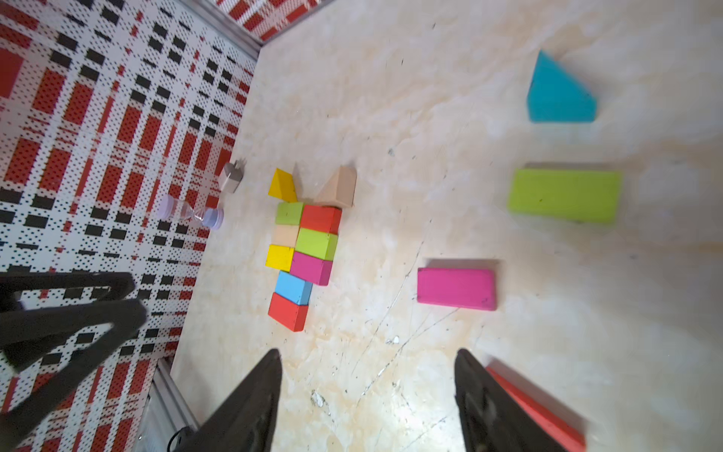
If I tell the robot to shift its gripper leftward in the camera frame, will that help it reach the loose red brick @ (540,407)? no
To slide the lime brick @ (565,195) toward the centre of the photo, which side of it should you push on, right or left? right
Zoomed in at the top of this image and scrolling down, which of the loose magenta brick @ (456,288) or the loose red brick @ (540,407) comes into view first? the loose magenta brick
Which of the teal wedge or the loose magenta brick @ (456,288) survives longer if the picture is cropped downward from its top? the loose magenta brick
In the camera's image, would moving the loose magenta brick @ (456,288) straight to the right head it toward the lime brick @ (565,195)? yes
